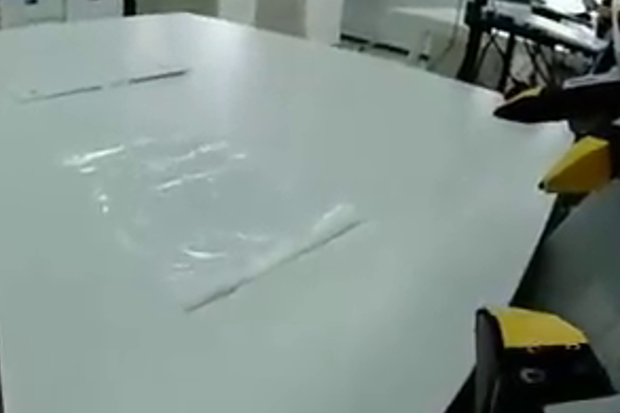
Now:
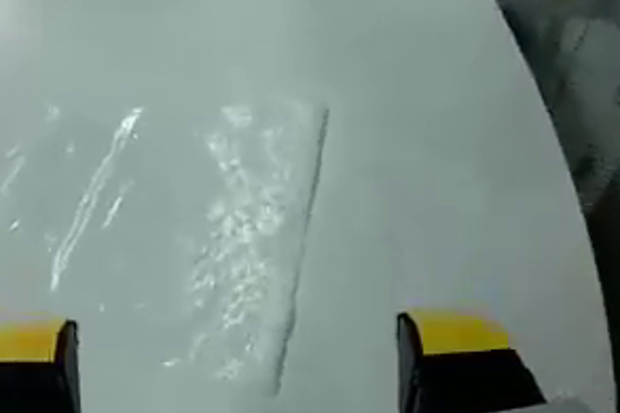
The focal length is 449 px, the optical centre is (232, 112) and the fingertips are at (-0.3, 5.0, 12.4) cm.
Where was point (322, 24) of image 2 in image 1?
[407, 181]
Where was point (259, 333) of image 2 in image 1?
[209, 275]
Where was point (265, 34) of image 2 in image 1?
[366, 167]
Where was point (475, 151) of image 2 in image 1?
[431, 291]
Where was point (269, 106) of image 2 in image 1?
[329, 199]
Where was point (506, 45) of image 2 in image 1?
[521, 254]
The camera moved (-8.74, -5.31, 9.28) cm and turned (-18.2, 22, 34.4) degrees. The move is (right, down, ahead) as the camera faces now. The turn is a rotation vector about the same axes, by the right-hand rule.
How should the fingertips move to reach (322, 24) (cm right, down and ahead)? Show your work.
Match in image 1: (407, 181)
Lens distortion: too large to triangulate
Depth by eye ~ 34.2 cm
Right of the camera ~ 7.1 cm
Down from the camera ~ -6.9 cm
Offset = (right, down, depth) - fingertips = (7.1, -6.9, 34.2) - (-0.3, 5.0, 12.4) = (7.4, -11.9, 21.8) cm
Would closing now pinch that exact spot? no
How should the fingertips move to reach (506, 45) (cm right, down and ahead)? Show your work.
Match in image 1: (521, 254)
Lens distortion: too large to triangulate
Depth by eye ~ 26.9 cm
Right of the camera ~ 19.2 cm
Down from the camera ~ -4.7 cm
Offset = (right, down, depth) - fingertips = (19.2, -4.7, 26.9) - (-0.3, 5.0, 12.4) = (19.5, -9.7, 14.5) cm
Would closing now pinch that exact spot? no
